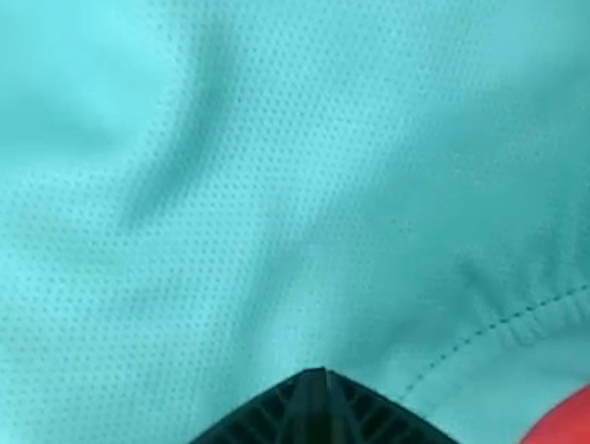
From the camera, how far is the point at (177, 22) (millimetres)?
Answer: 116
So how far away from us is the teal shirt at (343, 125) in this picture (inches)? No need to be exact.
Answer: 5
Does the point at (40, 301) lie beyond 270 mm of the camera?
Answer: no
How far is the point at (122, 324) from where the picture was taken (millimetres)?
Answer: 122
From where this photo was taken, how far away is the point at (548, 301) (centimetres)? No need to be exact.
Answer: 13
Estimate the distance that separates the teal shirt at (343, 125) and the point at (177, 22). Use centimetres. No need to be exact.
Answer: 3
